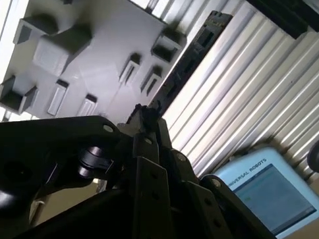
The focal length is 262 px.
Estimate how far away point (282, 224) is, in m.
0.50
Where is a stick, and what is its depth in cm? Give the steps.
Pixel: (190, 58)
Endpoints: (159, 102), (222, 13)
Size in the image = √((222 − 159)² + (102 − 13)²) = 109 px
Real size ≈ 5.8 cm
Distance from the camera = focal length × real size / size in the image = 262 × 5.8 / 109 = 13.9 cm
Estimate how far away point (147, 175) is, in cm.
8.9
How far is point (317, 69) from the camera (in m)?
0.38
